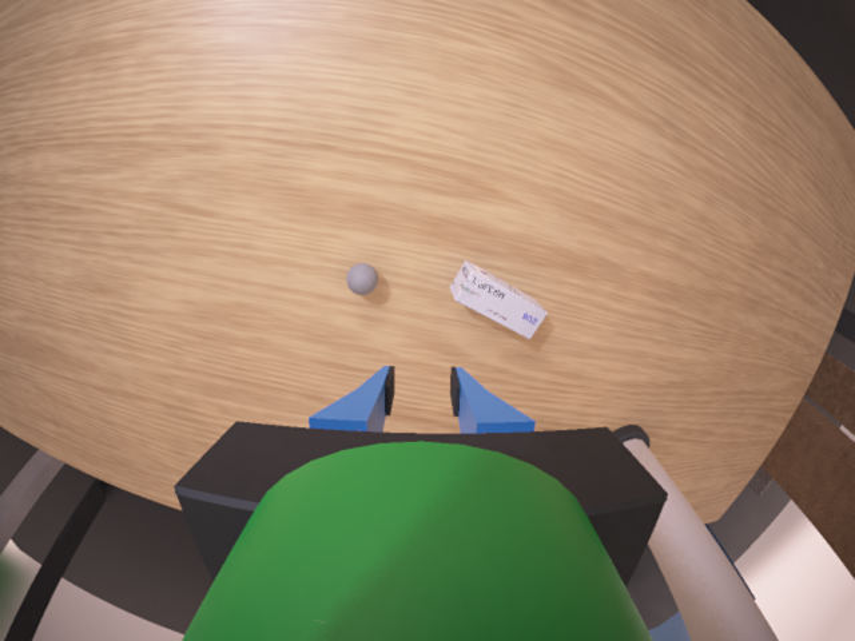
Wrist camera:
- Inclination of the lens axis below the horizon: 66°
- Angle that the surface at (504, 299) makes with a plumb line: 89°
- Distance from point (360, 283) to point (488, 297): 4.5in
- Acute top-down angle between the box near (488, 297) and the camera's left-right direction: 29°
